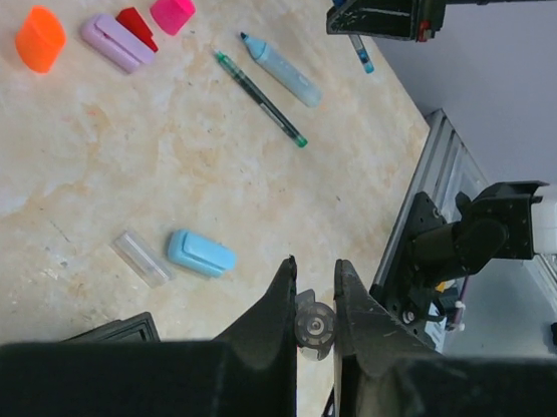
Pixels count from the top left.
1. I'm trying to figure out how much farther back point 285,252 is than the light blue cap @ 201,253. Any idea? Round it.
Around 8 centimeters.
2. I'm trying to figure out how much farther back point 355,70 is than point 59,297. Any idea? Round it.
Around 30 centimeters.
3. I'm trying to figure out how much farther back point 414,231 is than point 64,227. Any idea? Round it.
Around 25 centimeters.
